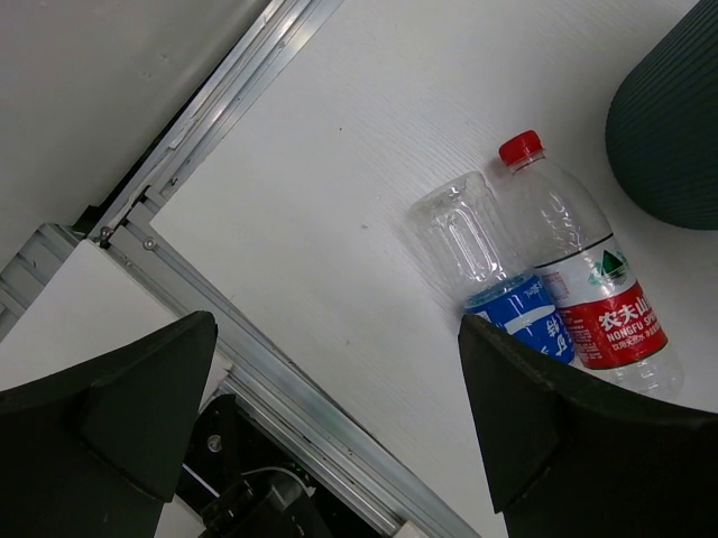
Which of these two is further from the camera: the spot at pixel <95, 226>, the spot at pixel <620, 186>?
Farther: the spot at pixel <95, 226>

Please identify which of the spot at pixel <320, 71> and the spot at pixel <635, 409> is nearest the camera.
The spot at pixel <635, 409> is the nearer one.

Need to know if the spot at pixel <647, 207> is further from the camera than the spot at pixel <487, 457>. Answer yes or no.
Yes

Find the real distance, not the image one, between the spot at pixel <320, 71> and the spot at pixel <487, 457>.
It comes to 37.2 centimetres.

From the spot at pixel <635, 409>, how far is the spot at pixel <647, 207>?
About 36.7 centimetres apart.

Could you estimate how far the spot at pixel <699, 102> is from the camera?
24.7 centimetres.

